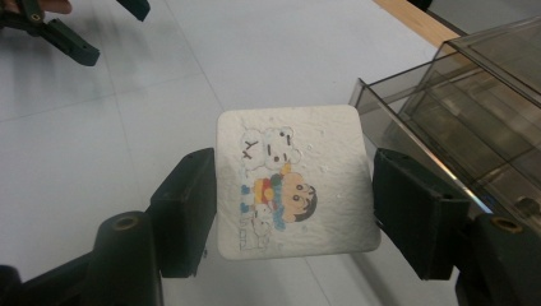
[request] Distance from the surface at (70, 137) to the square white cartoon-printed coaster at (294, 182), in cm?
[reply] Roughly 24.2 centimetres.
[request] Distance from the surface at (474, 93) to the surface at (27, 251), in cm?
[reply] Roughly 31.7 centimetres.
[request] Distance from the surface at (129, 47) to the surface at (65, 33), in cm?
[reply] Roughly 9.6 centimetres.
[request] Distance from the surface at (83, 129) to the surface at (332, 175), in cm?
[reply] Roughly 24.9 centimetres.
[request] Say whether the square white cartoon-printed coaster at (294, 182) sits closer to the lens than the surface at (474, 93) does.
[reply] yes
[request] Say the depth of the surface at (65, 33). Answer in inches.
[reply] It's roughly 9.0 inches from the lens.
